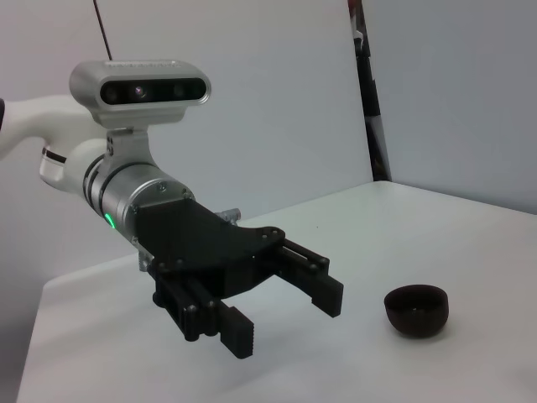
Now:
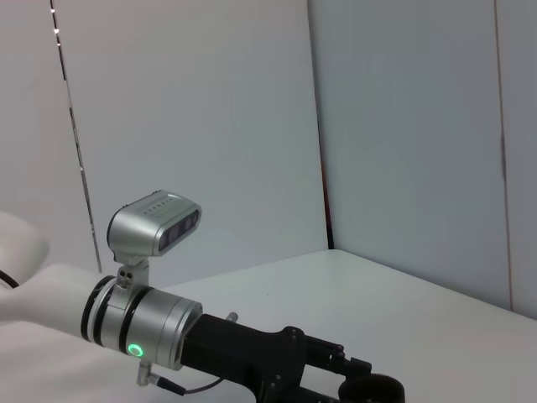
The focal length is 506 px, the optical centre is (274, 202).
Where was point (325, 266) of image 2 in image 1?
[371, 197]
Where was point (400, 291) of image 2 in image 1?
[451, 214]
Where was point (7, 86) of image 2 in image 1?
[46, 40]
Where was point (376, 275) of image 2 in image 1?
[424, 201]
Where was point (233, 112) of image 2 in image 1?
[268, 48]
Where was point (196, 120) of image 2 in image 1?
[232, 59]
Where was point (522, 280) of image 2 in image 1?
out of view
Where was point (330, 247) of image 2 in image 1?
[376, 179]
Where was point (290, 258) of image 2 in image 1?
[335, 192]
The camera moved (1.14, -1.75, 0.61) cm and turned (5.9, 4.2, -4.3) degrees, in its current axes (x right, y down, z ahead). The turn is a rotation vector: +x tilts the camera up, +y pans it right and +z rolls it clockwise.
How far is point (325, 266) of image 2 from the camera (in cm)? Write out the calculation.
Match in image 1: (371, 197)
Lens distortion: small
Without the rotation = (371, 197) rotated by (-5.9, -4.2, 4.3) degrees = (332, 255)
Shift in y = 255 − 266 = -11 px
Pixels from centre = 255 − 202 = 53 px
Depth = (focal length × move down − pixels from centre × move ahead) / shift = (506 × (-1.75) − 53 × 0.61) / (-11) = (-885.5 − 32.33) / (-11) = -917.83 / (-11) = 83.4 cm
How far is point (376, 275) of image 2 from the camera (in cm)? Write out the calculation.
Match in image 1: (424, 201)
Lens distortion: small
Without the rotation = (424, 201) rotated by (-5.9, -4.2, 4.3) degrees = (383, 263)
Shift in y = 263 − 275 = -12 px
Pixels from centre = 263 − 202 = 61 px
Depth = (focal length × move down − pixels from centre × move ahead) / shift = (506 × (-1.75) − 61 × 0.61) / (-12) = (-885.5 − 37.21) / (-12) = -922.71 / (-12) = 76.9 cm
